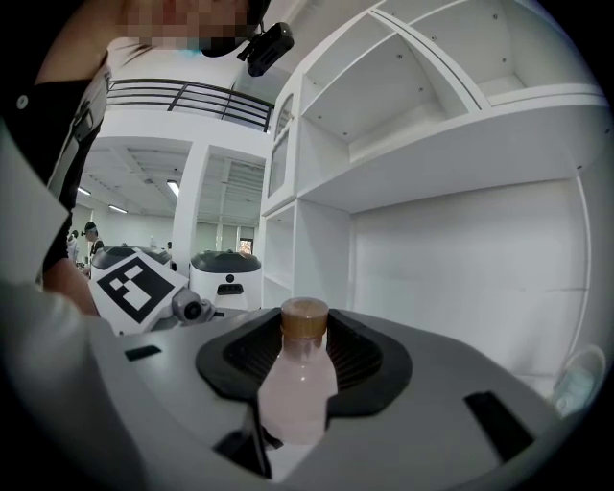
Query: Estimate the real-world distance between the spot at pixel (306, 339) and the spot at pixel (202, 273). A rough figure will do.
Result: 38 inches
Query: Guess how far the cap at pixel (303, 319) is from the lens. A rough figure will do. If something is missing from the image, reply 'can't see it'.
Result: 3 inches
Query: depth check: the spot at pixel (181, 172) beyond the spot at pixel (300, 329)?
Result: yes
